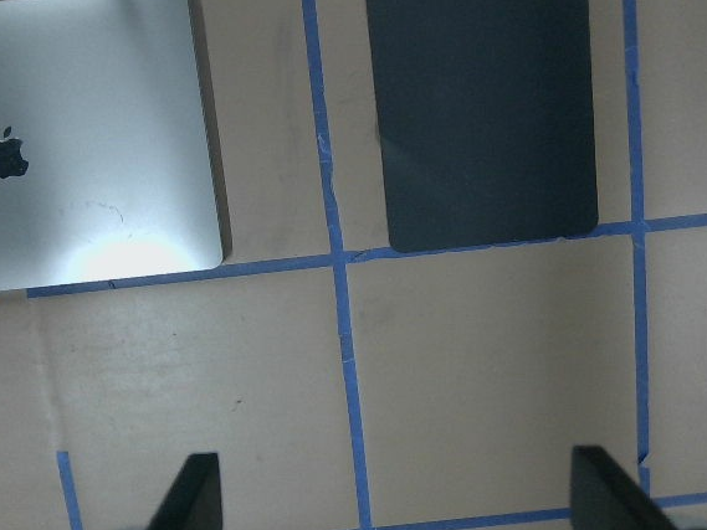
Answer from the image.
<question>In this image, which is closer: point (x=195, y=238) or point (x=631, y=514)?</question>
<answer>point (x=631, y=514)</answer>
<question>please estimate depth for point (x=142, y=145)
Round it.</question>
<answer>Roughly 44 cm.</answer>
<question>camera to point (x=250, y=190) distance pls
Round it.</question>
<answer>45 cm or so.</answer>
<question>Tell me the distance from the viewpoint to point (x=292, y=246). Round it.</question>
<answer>46 cm.</answer>
